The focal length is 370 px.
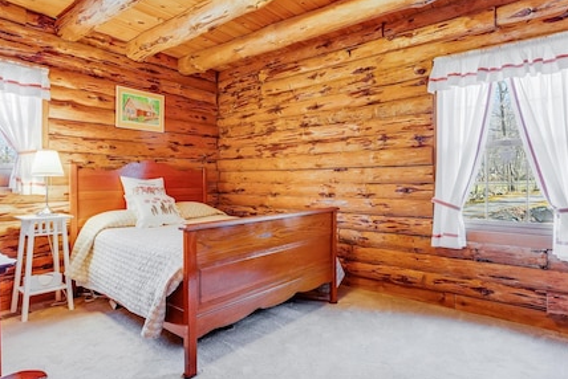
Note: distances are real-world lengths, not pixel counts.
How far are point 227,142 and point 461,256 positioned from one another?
3077 mm

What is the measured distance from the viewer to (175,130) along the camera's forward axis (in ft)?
14.6

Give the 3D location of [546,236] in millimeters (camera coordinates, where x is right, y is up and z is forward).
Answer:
(1947, -347, 2605)

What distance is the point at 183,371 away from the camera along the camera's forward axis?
2.16 metres

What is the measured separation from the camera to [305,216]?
300 cm

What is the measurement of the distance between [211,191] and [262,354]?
9.31ft

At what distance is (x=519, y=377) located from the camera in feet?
6.49

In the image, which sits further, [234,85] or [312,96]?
[234,85]

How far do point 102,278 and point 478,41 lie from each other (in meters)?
3.53

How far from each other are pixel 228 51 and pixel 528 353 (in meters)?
3.66

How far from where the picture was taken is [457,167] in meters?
2.89

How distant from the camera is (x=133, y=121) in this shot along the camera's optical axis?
13.3 ft

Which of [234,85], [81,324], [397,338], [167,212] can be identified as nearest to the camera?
[397,338]

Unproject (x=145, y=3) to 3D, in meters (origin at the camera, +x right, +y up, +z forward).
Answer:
(-1.17, 1.59, 3.17)

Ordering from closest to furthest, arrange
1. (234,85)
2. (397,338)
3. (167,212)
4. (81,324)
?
(397,338) → (81,324) → (167,212) → (234,85)

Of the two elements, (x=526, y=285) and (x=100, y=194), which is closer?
(x=526, y=285)

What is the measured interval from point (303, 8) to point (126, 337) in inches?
118

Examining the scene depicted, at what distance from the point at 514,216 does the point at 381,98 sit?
1.51m

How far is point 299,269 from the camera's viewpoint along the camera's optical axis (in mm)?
2924

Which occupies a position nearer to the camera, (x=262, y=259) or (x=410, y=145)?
(x=262, y=259)

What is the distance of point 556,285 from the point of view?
8.33 feet

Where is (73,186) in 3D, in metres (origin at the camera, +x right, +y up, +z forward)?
(-1.95, 0.04, 3.57)

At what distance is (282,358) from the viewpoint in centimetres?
228
